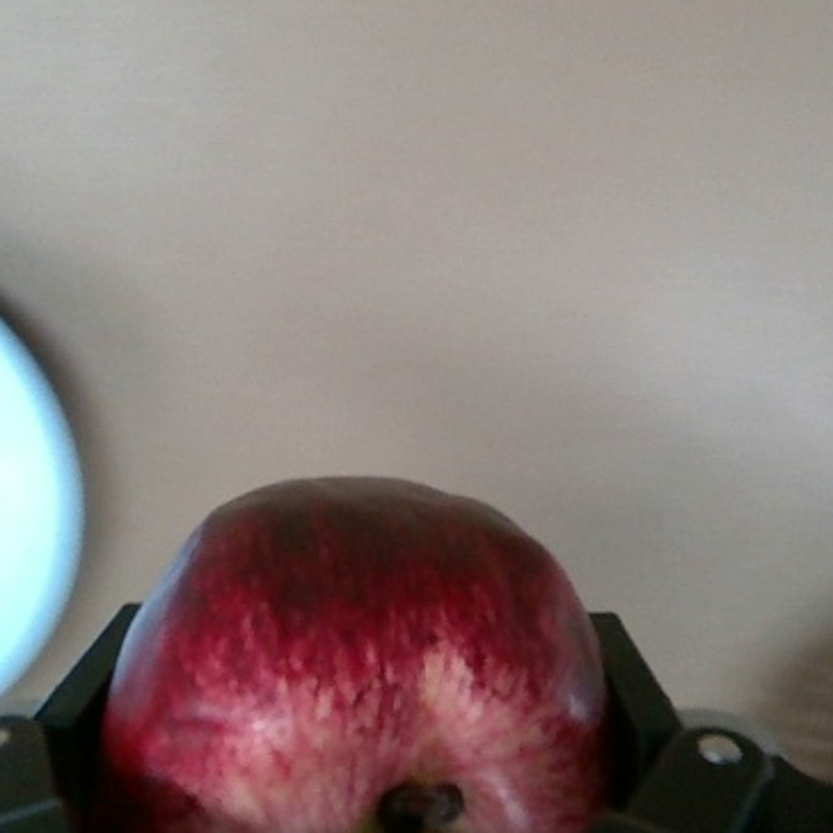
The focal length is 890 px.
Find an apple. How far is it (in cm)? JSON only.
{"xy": [360, 687], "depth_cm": 10.0}
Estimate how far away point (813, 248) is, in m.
0.361
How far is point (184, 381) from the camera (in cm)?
34.1
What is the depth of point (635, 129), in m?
0.348
